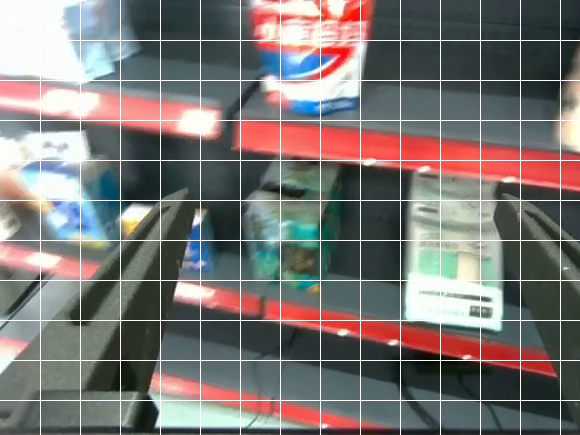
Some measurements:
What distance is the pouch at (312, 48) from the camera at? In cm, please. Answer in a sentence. The camera's distance to the pouch at (312, 48) comes out to 48.6 centimetres.
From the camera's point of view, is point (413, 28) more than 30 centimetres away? Yep.
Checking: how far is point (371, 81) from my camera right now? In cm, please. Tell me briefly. Point (371, 81) sits 60.0 centimetres from the camera.
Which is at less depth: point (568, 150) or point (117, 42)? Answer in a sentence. Checking point (568, 150) against point (117, 42), the one with less depth is point (568, 150).
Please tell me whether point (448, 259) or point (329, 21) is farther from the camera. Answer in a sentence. Between point (448, 259) and point (329, 21), the object deeper in the scene is point (448, 259).
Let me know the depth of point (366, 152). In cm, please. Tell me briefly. The camera is separated from point (366, 152) by 49.9 centimetres.
